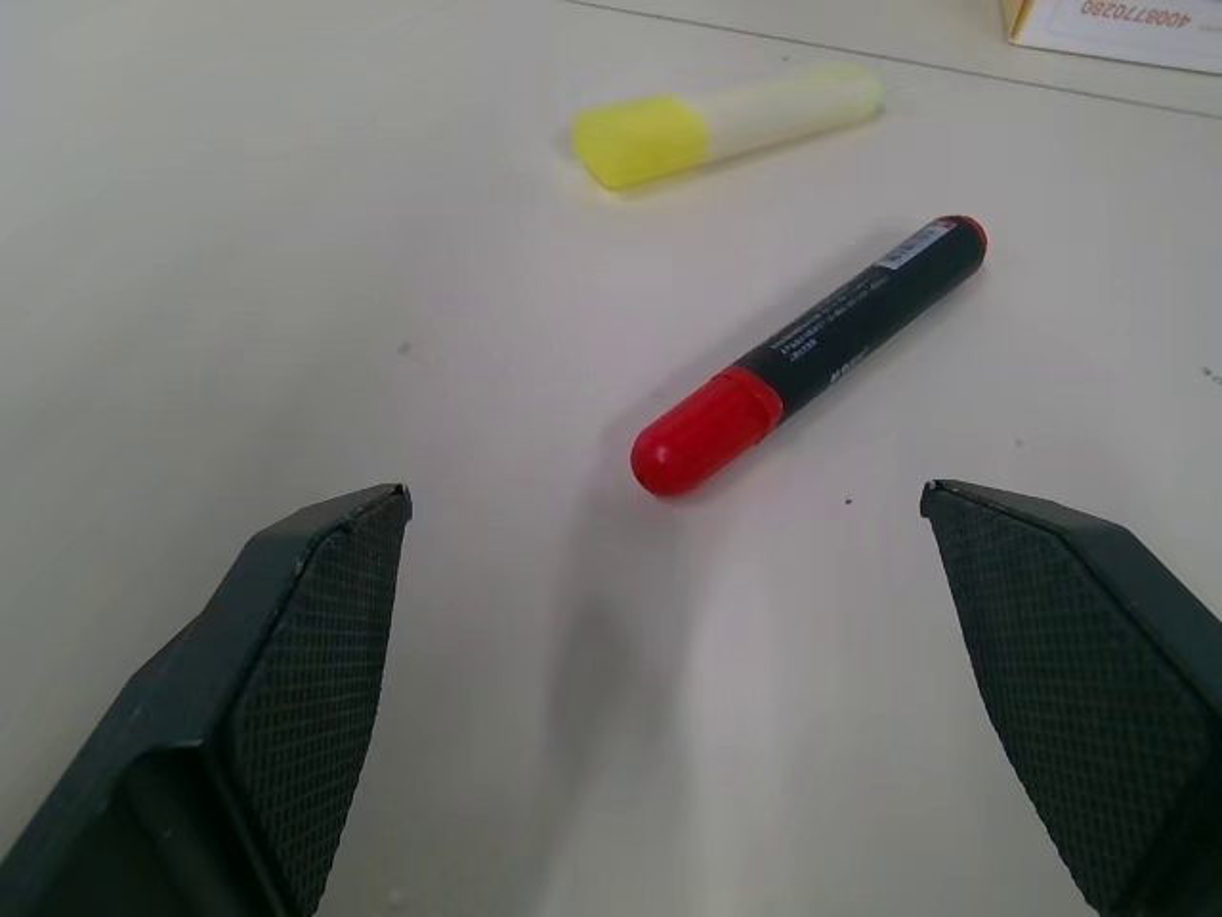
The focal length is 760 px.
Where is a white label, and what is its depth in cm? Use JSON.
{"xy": [940, 228], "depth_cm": 19.4}
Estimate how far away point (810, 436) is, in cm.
17.4
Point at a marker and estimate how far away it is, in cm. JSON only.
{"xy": [745, 402], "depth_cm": 15.3}
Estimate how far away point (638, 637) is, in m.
0.141
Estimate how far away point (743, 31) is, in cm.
30.2
